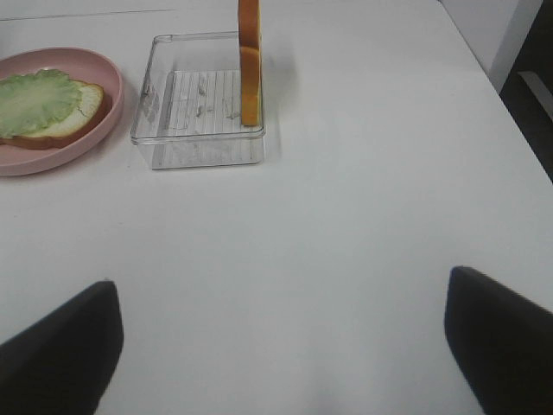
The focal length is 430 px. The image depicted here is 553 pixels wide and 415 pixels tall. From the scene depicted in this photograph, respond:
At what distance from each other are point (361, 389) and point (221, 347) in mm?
107

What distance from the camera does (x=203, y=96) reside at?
0.533 meters

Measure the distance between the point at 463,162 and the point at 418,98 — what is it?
0.110m

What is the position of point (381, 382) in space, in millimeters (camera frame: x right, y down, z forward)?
(75, 136, 312)

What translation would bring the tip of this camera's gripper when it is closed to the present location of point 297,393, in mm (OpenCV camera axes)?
(15, 112, 189)

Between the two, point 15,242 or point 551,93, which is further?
point 551,93

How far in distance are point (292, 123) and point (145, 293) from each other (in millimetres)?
248

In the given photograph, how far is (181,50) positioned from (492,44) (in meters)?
0.384

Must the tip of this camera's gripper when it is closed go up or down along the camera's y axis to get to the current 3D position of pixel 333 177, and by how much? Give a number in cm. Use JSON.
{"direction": "up", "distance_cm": 4.6}

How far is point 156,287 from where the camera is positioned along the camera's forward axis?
14.46 inches

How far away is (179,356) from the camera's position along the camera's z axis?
32.9 cm

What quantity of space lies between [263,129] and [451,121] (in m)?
0.221

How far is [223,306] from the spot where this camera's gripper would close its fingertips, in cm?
24.6

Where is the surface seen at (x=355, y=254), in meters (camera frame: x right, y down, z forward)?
(0.070, 0.055, 0.382)

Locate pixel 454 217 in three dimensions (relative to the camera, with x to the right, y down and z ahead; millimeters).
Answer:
(165, 23, 405)

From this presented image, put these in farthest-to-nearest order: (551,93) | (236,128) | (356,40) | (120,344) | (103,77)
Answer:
(551,93) > (356,40) > (103,77) > (236,128) > (120,344)

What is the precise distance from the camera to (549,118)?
163.7 centimetres

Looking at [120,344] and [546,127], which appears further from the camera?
[546,127]

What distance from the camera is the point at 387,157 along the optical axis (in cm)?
45.7

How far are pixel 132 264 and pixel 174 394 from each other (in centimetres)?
12.0

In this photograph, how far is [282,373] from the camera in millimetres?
319

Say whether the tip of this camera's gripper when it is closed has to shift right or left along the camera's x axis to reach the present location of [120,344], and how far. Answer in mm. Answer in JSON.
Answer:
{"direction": "left", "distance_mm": 43}

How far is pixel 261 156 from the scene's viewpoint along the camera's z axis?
0.452m

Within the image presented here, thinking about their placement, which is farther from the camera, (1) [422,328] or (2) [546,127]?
(2) [546,127]

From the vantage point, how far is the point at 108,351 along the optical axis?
0.362ft

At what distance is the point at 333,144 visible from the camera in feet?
1.548

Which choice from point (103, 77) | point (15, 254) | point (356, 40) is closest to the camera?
point (15, 254)
